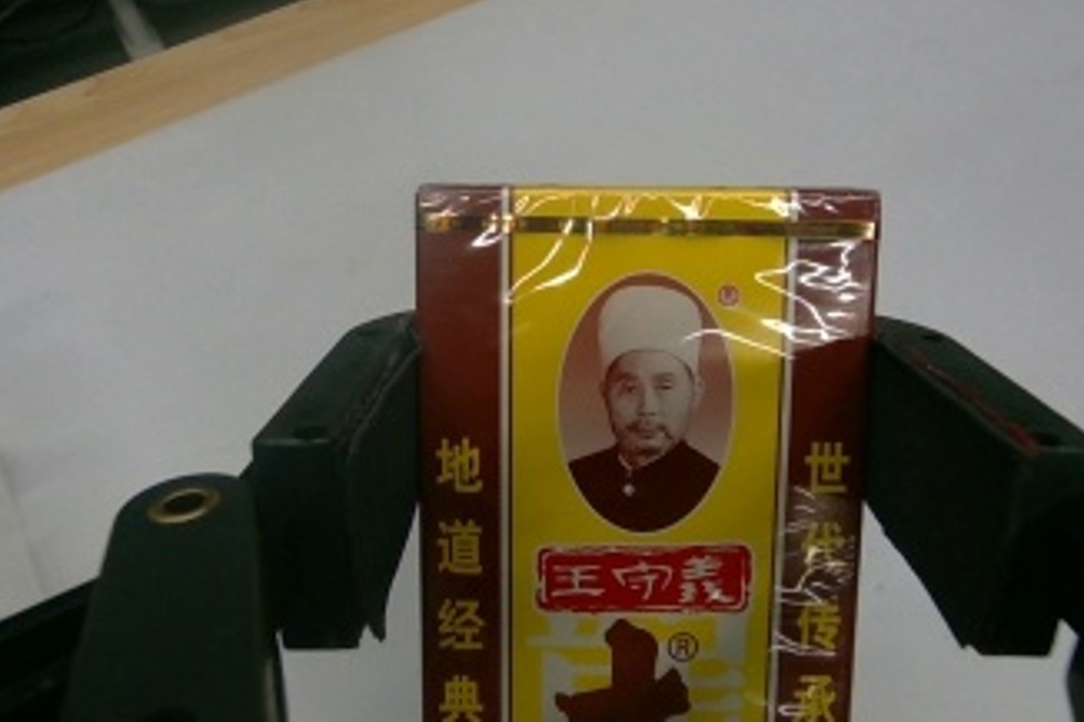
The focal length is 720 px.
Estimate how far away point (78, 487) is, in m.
0.217
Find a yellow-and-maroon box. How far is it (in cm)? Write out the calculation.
Pixel: (643, 314)
Edge pixels: (423, 454), (859, 454)
Apparent span = 859 - 423 = 436 px
Actual span: about 5.3 cm
Depth = focal length * actual span / apparent span = 720 * 5.3 / 436 = 8.8 cm
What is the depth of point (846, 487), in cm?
8.8
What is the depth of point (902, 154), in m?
0.303
